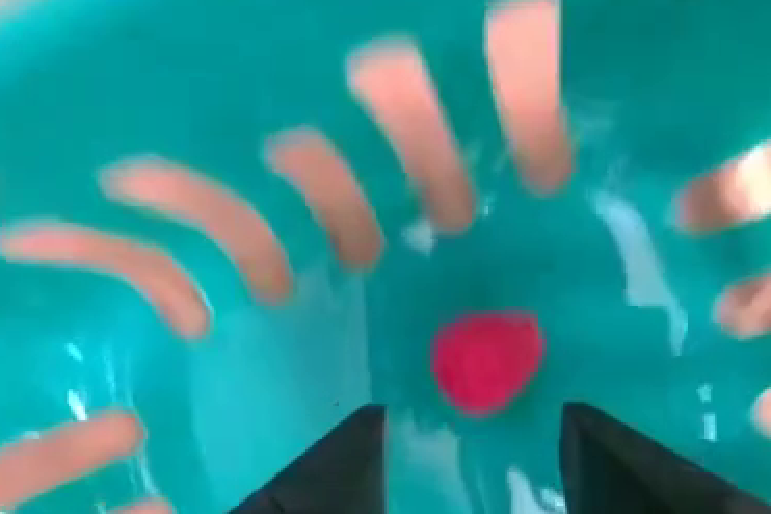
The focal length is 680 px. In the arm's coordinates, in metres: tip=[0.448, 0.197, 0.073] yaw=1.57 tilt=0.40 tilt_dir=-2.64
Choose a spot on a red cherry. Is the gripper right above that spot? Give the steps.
Red cherry: at (491, 344)
Spot straight below the gripper: (509, 382)
Error right in the image ≈ -0.005 m
Error up in the image ≈ 0.010 m
Image right, in the arm's axes = (cos(yaw), sin(yaw)) = (cos(1.57), sin(1.57)) = (0.001, 1.000)
Image up, in the arm's axes = (-sin(yaw), cos(yaw)) = (-1.000, 0.001)
Move = error right · image right + error up · image up = -0.005 · (0.001, 1.000) + 0.010 · (-1.000, 0.001) = (-0.010, -0.005) m
Target = tip + move = (0.448, 0.197) + (-0.010, -0.005) = (0.438, 0.192) m
Distance to move = √((-0.010)² + (-0.005)²) = 0.011 m
Lined up (within 0.02 m)? 0.011 < 0.02, so yes
